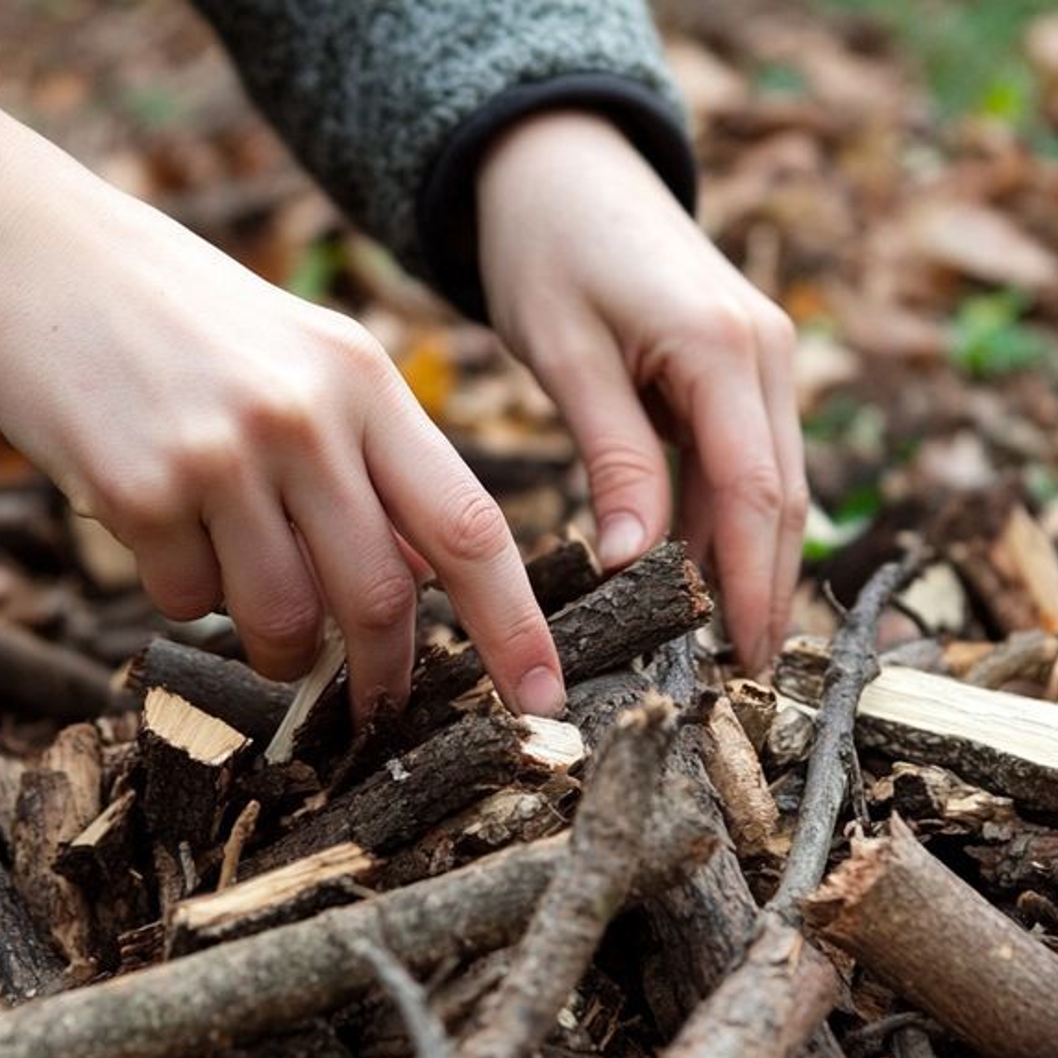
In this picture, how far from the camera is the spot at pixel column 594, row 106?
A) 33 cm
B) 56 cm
B)
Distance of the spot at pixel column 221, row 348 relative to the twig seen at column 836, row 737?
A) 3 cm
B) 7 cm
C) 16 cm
C)
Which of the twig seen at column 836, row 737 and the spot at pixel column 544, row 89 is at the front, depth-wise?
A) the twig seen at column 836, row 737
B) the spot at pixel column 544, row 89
A)
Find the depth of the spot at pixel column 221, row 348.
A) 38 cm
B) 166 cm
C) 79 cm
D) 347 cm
A)
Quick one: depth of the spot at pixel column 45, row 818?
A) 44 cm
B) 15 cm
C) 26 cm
A)
